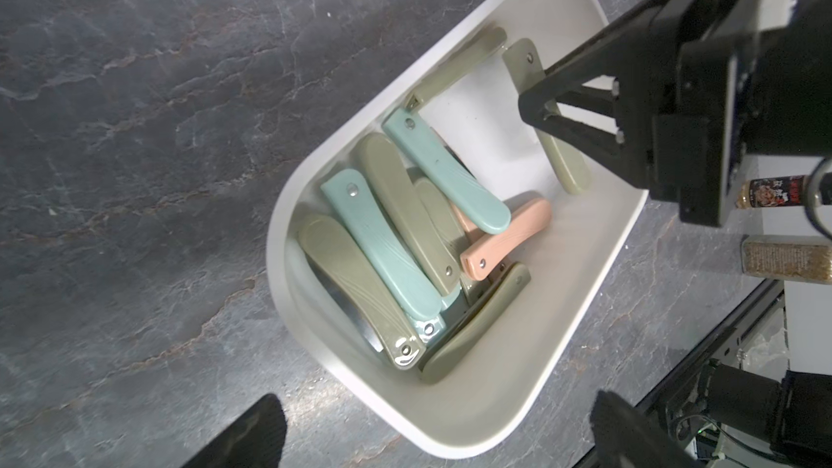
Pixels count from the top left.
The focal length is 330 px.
### I want to know how far the white storage box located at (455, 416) is from the camera. Use a full sentence.
The white storage box is at a depth of 0.177 m.

### Homework: in the wrist camera image, how far above or below the gripper axis is the white storage box? Use a full sentence.
In the wrist camera image, the vertical offset of the white storage box from the gripper's pointing line is 0.080 m down.

### Looking at the image, is the white storage box situated on the gripper's left or right? Use a full sentence.
The side of the gripper that the white storage box is on is the right.

